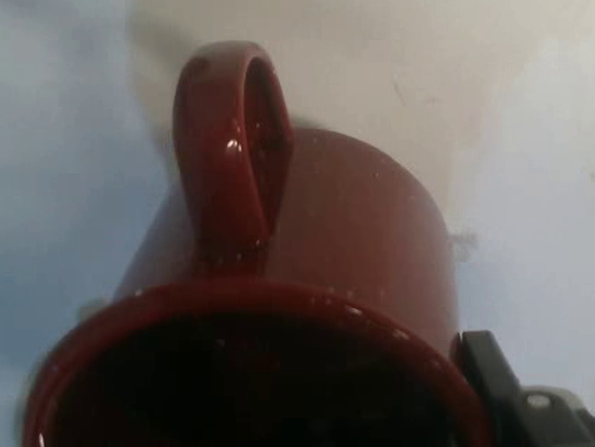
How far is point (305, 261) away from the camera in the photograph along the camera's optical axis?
14.2 centimetres

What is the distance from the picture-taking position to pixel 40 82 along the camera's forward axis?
10.32 inches

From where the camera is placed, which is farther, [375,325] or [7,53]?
[7,53]

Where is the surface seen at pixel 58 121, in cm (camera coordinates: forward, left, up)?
(26.6, 7.5, 3.2)

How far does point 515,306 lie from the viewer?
0.903 ft

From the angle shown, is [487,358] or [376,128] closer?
[487,358]

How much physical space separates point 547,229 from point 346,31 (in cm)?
8.9

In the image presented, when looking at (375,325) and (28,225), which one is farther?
(28,225)

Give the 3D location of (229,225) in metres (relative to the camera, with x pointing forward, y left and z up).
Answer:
(0.142, 0.011, 0.000)

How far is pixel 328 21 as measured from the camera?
0.252 meters

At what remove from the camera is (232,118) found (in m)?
0.141

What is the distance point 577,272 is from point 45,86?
0.178m

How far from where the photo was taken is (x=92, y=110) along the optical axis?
264mm

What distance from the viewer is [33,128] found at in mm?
267

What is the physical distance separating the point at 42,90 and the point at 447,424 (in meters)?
0.178

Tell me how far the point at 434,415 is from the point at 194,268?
0.047 m

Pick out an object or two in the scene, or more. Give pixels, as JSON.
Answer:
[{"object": "red mug", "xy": [316, 226]}]

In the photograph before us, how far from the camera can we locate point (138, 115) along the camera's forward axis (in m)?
0.264
